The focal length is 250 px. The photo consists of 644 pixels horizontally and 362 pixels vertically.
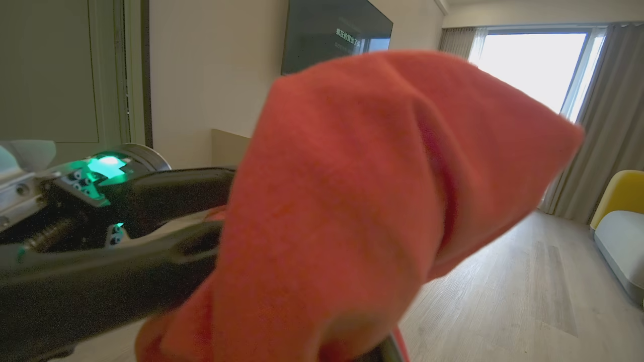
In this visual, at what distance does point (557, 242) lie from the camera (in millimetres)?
1814

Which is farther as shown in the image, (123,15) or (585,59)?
(585,59)

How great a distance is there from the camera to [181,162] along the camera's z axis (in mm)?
1324

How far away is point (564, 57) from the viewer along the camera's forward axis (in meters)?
2.58

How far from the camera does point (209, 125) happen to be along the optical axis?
1.39m

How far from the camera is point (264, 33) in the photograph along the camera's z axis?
4.817ft

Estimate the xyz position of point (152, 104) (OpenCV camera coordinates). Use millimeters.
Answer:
(-791, -357, 1153)

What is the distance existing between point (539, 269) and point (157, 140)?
7.074ft

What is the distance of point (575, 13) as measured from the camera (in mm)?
2368

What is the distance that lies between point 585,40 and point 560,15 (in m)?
0.38

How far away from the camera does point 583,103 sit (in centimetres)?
246.7

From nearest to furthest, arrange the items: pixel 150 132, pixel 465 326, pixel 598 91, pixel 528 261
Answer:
pixel 465 326 < pixel 150 132 < pixel 528 261 < pixel 598 91

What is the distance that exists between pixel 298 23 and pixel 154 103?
948 millimetres

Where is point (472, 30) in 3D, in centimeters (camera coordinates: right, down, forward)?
(181.6, -180.9, 294.0)

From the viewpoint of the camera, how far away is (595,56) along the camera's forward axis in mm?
2404

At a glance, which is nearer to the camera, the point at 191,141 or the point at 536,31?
the point at 191,141

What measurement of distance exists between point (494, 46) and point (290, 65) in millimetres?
2807
